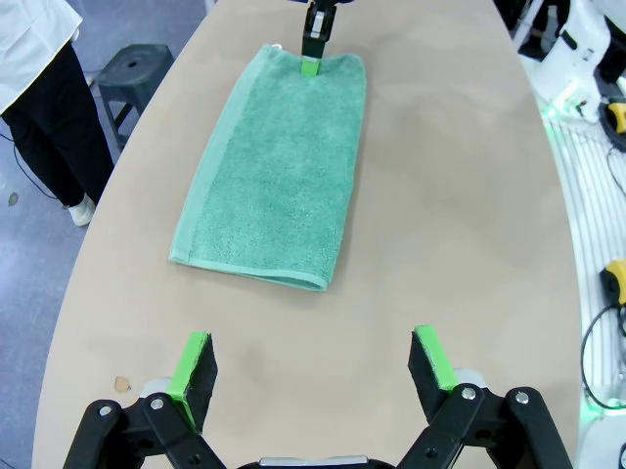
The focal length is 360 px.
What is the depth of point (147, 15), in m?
2.002
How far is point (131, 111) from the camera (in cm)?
153.1
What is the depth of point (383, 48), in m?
0.511
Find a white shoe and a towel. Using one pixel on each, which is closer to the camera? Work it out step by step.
White shoe: pixel (81, 212), depth ≈ 125.5 cm
Towel: pixel (266, 207), depth ≈ 37.9 cm
Compare the depths: 37.9 < 125.5
Answer: towel
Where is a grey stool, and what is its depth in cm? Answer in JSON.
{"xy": [129, 80], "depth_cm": 110.1}
